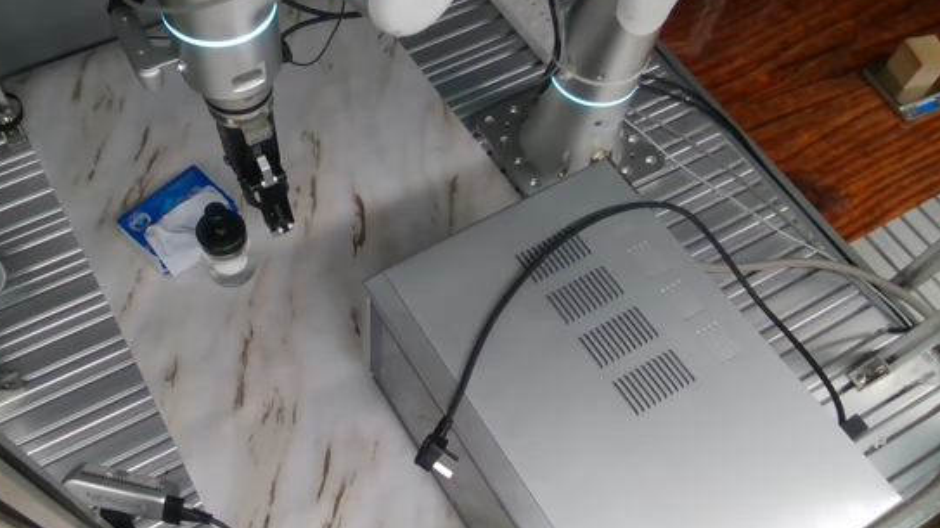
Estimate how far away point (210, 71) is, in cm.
71.1
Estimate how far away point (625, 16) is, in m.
0.937
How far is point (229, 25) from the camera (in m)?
0.663
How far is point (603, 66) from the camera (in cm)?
101.7
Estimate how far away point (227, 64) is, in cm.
70.3
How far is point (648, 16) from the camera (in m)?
0.942
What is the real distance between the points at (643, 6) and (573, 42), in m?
0.117
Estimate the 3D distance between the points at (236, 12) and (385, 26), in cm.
12.4
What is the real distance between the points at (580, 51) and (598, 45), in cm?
2.8
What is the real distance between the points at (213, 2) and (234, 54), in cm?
6.3
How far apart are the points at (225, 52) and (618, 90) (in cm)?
58.2
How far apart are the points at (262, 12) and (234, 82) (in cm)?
7.3
